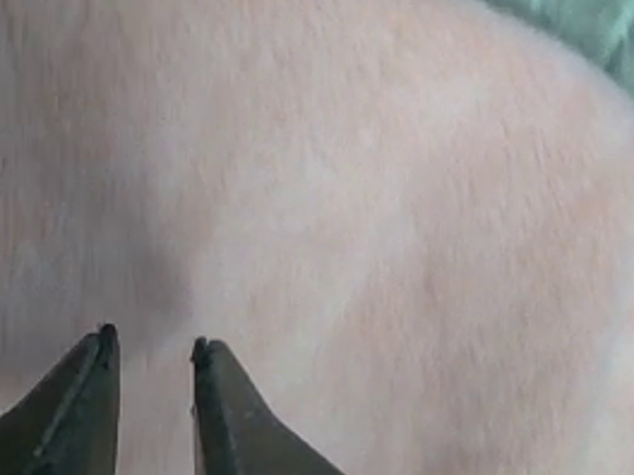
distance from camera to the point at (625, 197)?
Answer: The point at (625, 197) sits about 22.4 centimeters away.
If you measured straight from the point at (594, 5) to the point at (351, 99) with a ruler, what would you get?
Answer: 6.5 centimeters or so.
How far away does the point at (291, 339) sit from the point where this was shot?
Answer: Estimated at 18.8 centimeters.
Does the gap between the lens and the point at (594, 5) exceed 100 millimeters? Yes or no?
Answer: yes
